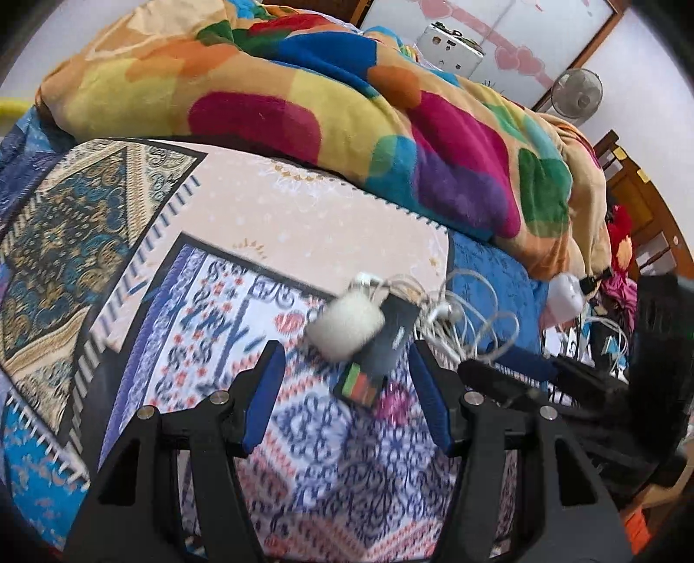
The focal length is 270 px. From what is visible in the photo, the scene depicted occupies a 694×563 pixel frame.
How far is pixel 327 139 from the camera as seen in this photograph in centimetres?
23.3

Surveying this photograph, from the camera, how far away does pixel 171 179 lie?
0.536 feet

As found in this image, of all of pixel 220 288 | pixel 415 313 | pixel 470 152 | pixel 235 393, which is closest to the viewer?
pixel 235 393

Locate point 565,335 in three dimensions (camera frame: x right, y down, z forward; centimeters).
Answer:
(43.3, 11.1, 38.9)

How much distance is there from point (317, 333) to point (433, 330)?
0.284 ft

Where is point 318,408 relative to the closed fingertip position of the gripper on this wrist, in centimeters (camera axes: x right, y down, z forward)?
(-1.6, 3.7, 0.4)

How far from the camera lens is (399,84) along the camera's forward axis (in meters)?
0.24

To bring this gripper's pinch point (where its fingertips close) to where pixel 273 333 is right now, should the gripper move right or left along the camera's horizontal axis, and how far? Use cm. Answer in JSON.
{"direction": "left", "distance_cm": 4.2}

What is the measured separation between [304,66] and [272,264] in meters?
0.26

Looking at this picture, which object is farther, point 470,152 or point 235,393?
point 470,152

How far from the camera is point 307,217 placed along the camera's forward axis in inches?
7.34

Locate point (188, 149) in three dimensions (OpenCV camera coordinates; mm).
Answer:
(-135, -111, 177)

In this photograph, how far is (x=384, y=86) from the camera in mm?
245

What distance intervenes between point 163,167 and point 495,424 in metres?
0.26

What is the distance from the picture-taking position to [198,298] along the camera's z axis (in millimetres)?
137

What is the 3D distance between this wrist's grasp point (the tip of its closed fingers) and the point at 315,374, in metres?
0.03

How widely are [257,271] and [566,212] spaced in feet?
1.45

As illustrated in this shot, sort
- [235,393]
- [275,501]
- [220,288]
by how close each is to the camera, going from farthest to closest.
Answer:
1. [220,288]
2. [275,501]
3. [235,393]

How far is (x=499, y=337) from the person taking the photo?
202mm

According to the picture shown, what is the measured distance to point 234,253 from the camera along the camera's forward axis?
0.16 meters

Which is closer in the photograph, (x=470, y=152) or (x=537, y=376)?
(x=537, y=376)

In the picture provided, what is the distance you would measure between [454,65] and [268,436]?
172.0cm

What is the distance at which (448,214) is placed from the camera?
0.27 metres

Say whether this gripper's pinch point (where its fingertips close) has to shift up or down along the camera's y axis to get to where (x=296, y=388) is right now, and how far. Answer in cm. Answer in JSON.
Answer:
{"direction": "down", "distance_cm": 2.5}

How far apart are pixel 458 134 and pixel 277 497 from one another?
13.83 inches

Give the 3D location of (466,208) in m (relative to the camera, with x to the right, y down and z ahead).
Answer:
(0.130, -0.078, 0.264)
